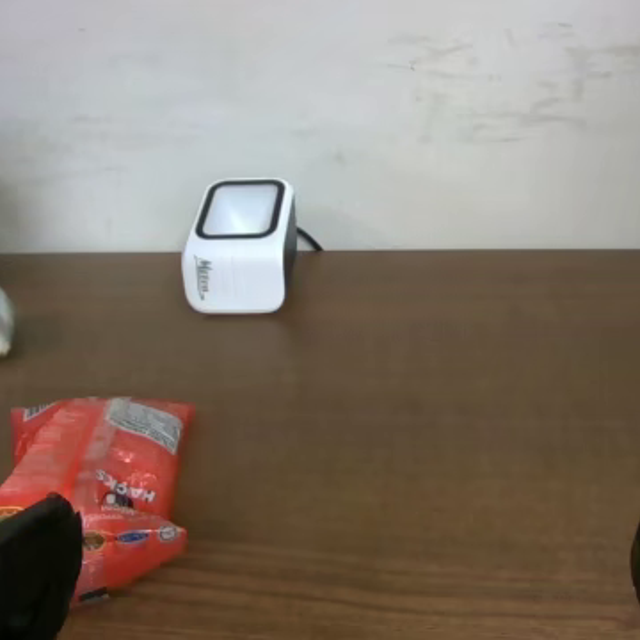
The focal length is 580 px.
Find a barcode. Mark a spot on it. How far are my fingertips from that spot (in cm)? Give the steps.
Where the fingertips would meet: pixel (352, 529), depth: about 9.5 cm
Barcode: pixel (132, 416), depth: about 33.4 cm
Ahead = object depth - fingertip depth = 33.4 - 9.5 = 23.9 cm
Right of the fingertips: about -12.8 cm
Down from the fingertips: about 2.3 cm
Distance = sqrt(ahead^2 + right^2 + down^2) = sqrt(23.9^2 + (-12.8)^2 + 2.3^2) = 27.2 cm
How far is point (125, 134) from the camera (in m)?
0.60
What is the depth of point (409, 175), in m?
0.59
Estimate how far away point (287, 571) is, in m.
0.28
